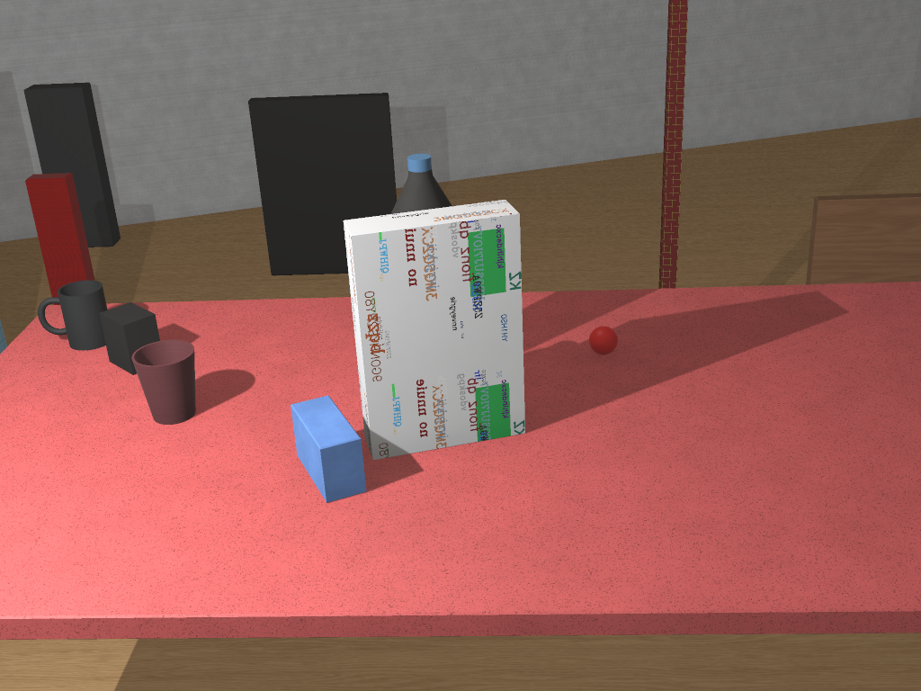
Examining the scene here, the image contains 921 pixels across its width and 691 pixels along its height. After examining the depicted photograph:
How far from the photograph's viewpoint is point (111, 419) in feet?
4.689

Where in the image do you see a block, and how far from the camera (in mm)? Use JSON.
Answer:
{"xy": [128, 333], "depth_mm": 1521}

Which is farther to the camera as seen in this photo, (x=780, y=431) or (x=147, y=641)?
(x=147, y=641)

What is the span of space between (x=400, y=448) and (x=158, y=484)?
29.0 centimetres

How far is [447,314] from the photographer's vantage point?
1.248 m

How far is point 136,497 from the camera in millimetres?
1256

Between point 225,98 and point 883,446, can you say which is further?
point 225,98

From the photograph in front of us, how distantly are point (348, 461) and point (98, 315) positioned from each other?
609mm

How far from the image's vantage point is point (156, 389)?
1.378 metres

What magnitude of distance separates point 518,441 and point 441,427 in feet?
0.324

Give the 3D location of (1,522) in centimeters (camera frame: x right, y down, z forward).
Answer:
(-52.2, 20.1, 122.2)

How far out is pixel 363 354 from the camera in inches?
48.90

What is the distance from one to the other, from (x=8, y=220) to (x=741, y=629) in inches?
163.96

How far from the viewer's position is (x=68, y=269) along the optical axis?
10.357ft

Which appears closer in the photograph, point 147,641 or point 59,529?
point 59,529

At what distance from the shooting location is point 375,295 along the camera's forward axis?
1.216 meters

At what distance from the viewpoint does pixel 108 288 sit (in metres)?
3.992

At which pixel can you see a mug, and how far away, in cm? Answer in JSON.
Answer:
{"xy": [78, 314], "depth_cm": 160.5}

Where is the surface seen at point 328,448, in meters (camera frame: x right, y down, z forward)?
(-0.147, 0.115, 1.197)
